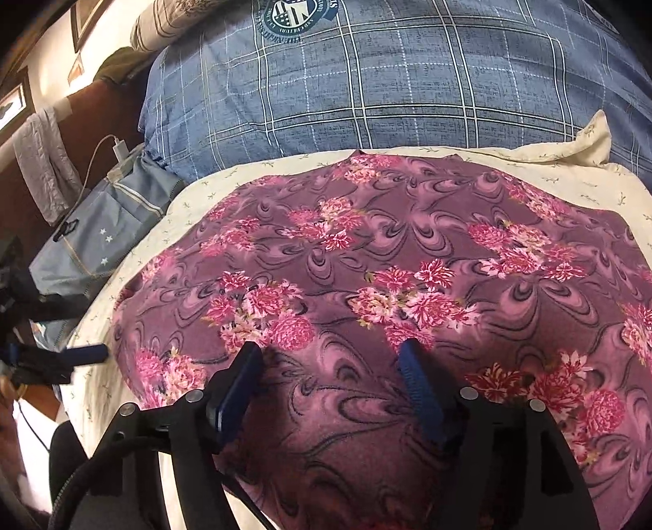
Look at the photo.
| pixel (x=223, y=383) depth (from camera) | 86 millimetres |
| pixel (x=374, y=479) z-depth | 76 millimetres |
| pixel (x=223, y=383) → pixel (x=483, y=358) length | 120 millimetres |
| camera depth of pixel (x=354, y=470) | 81 millimetres |
| pixel (x=483, y=358) distance to camera | 108 millimetres |
